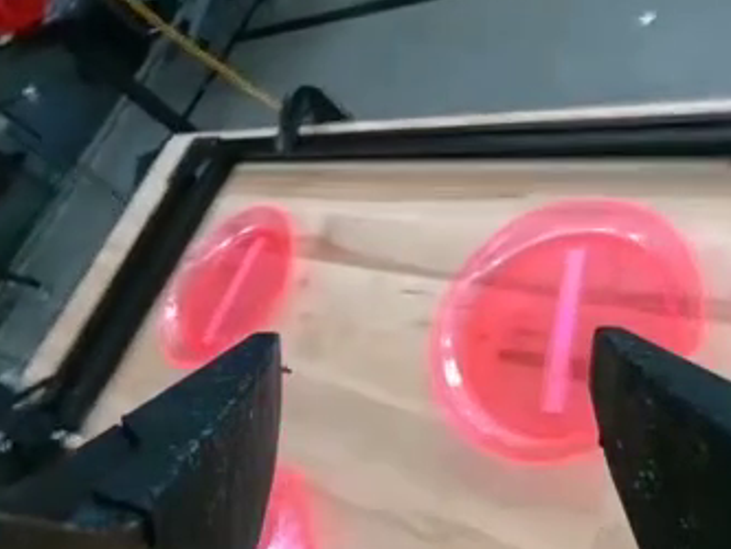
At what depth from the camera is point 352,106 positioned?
2515 mm

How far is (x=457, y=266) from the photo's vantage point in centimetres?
47.4

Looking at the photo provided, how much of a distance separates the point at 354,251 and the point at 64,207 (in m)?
3.399

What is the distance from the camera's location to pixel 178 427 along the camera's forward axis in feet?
0.240

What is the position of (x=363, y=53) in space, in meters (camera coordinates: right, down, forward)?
(-0.007, -0.840, 2.672)

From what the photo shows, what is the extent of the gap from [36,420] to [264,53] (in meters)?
2.842

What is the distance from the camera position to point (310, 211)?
2.020ft

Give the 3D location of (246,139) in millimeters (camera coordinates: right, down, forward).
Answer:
(-122, -140, 733)

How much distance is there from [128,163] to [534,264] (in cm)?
319.4

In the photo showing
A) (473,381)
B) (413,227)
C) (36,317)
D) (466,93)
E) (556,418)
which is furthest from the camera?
(36,317)

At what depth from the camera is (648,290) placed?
1.235 feet

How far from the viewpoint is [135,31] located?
134.07 inches

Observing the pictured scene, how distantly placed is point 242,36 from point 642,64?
7.587 ft

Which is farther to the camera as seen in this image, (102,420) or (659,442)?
(102,420)

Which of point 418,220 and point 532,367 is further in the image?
point 418,220

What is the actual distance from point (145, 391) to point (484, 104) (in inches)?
63.92

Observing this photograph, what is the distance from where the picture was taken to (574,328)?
39.4cm

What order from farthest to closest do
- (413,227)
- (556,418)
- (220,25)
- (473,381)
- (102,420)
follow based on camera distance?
(220,25), (102,420), (413,227), (473,381), (556,418)

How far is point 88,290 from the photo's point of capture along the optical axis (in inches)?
31.31

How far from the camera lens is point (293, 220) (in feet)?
2.056

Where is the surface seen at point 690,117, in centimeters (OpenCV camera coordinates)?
(18.5, -9.0, 40.0)

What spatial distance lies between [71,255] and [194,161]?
2676 millimetres

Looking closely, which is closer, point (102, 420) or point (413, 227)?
point (413, 227)
